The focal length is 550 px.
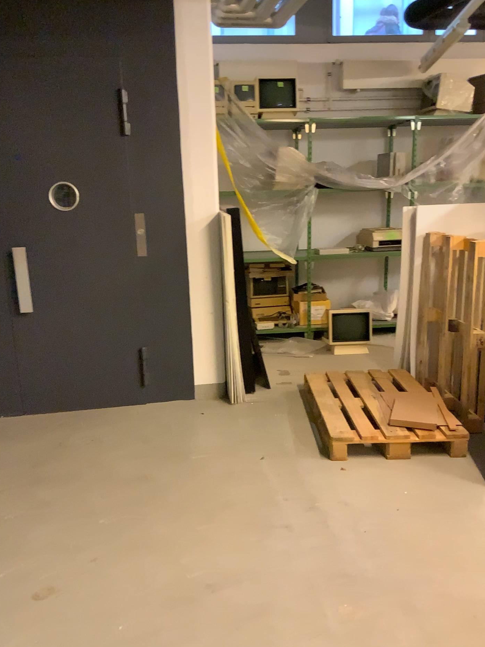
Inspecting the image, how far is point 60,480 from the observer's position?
3092mm

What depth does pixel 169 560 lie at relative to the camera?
2385 millimetres

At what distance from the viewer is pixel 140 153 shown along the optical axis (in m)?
3.78

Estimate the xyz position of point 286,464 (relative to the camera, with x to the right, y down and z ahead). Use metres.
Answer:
(0.25, 0.81, 3.18)

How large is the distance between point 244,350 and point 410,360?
1.32 meters

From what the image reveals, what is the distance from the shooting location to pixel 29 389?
404 cm

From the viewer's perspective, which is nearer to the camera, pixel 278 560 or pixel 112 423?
pixel 278 560

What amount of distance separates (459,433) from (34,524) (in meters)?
2.37

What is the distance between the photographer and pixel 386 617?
202cm

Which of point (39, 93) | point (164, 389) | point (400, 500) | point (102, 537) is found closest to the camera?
point (102, 537)

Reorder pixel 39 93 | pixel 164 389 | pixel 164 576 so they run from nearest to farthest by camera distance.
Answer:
pixel 164 576 → pixel 39 93 → pixel 164 389

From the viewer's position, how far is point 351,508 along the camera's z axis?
2.71 m

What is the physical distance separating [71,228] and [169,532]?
2.21m

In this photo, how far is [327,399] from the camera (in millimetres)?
3714

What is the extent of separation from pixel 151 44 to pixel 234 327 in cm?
201

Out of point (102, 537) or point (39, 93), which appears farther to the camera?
point (39, 93)

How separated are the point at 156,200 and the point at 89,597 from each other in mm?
2567

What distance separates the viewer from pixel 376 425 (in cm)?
332

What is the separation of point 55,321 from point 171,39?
6.84ft

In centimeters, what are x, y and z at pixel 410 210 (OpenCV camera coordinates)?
(127, -86, 417)

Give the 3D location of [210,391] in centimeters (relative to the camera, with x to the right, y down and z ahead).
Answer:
(-25, 53, 430)

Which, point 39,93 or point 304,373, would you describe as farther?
point 304,373

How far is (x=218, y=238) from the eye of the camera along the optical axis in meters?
3.99
